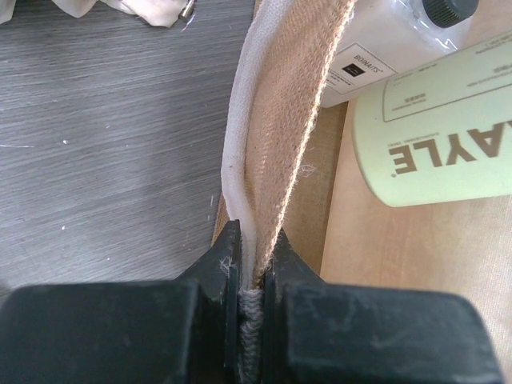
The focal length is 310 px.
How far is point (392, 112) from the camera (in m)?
0.138
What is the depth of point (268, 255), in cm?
9.6
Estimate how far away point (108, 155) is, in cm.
27.6
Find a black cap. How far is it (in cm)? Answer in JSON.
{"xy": [445, 14], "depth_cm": 19.1}
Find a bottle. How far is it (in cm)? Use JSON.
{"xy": [433, 126], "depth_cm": 12.6}
